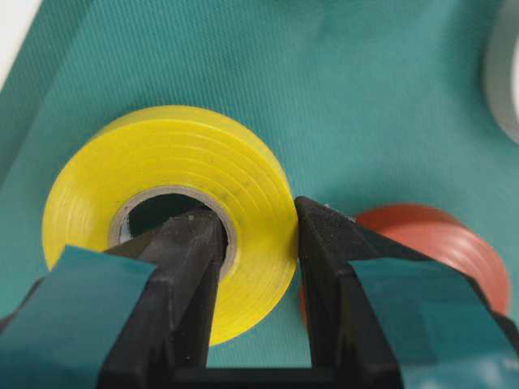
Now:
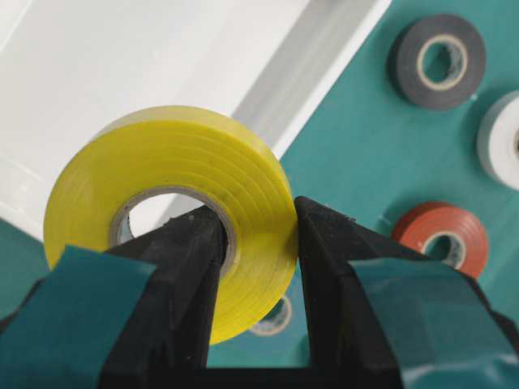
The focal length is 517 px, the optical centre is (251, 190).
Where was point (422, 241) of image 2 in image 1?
hidden
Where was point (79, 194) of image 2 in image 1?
moved
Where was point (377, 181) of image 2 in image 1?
hidden
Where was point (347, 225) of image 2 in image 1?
on the gripper
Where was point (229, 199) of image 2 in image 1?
moved
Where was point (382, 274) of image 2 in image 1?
on the gripper
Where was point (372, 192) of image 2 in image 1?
hidden
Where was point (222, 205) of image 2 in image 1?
moved
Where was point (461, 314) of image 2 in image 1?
on the gripper
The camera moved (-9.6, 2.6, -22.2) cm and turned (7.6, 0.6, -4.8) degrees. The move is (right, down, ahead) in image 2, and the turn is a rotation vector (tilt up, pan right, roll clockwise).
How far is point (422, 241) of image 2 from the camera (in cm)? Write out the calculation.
Same point in image 1: hidden, so can't triangulate
Depth ≈ 39.4 cm
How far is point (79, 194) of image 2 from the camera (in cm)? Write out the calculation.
Same point in image 1: it moved, so can't triangulate
Depth ≈ 14.3 cm
